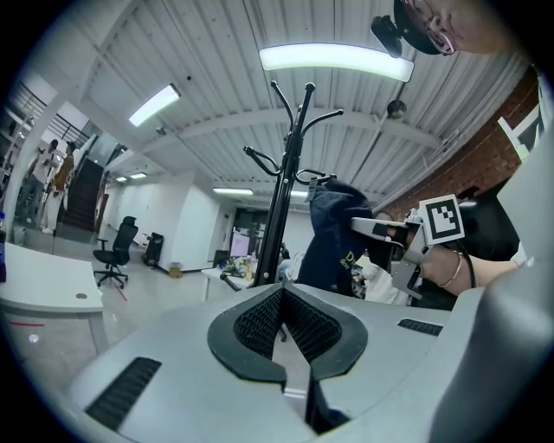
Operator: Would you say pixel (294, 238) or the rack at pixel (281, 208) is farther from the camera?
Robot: pixel (294, 238)
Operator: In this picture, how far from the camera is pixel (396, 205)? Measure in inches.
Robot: 88.5 in
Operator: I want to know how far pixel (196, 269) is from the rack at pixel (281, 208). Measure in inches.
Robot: 170.8 in
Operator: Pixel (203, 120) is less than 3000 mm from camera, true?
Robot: yes
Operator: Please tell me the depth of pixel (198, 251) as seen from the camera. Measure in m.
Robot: 3.560 m
